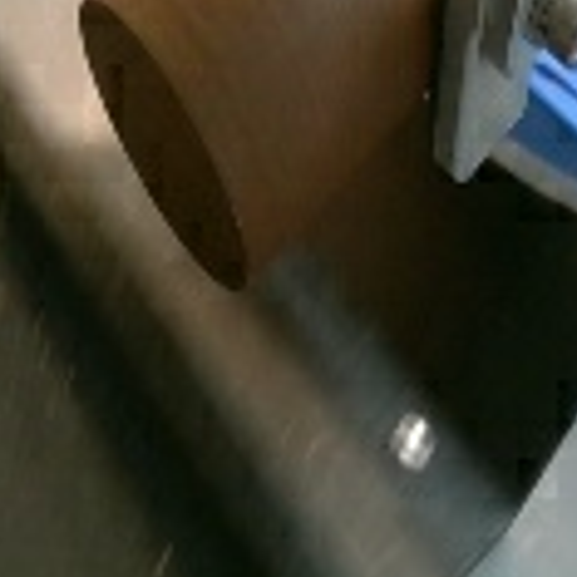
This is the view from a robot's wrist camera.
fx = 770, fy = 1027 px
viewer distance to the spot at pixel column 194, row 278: 0.18 meters
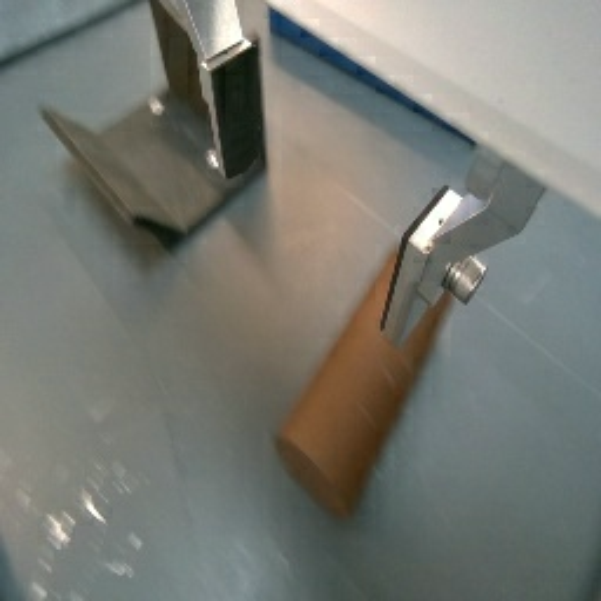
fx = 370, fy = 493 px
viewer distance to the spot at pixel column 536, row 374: 0.20 meters
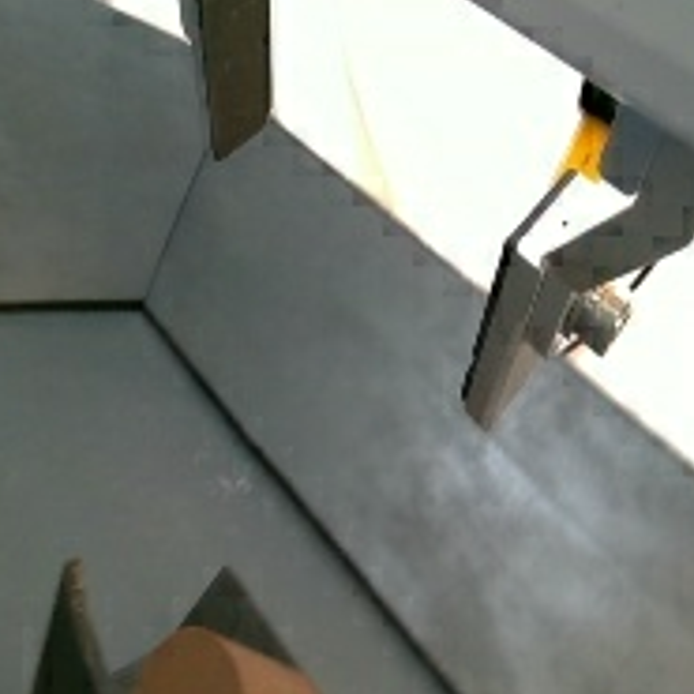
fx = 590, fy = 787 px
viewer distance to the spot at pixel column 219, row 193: 0.57 meters
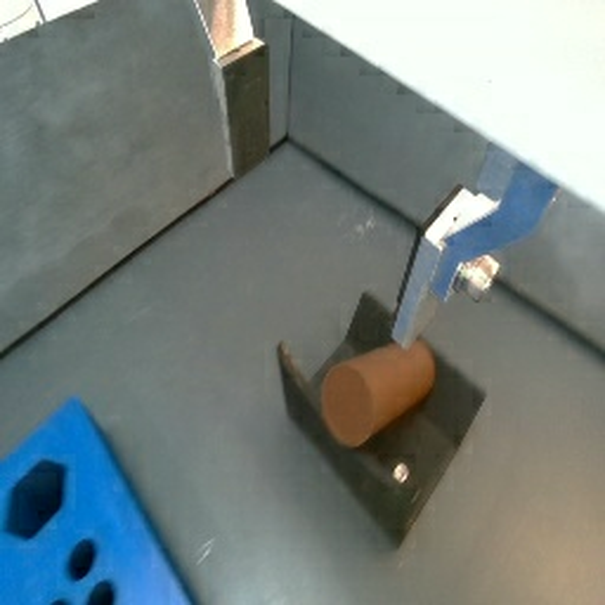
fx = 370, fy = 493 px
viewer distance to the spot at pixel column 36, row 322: 0.40 meters
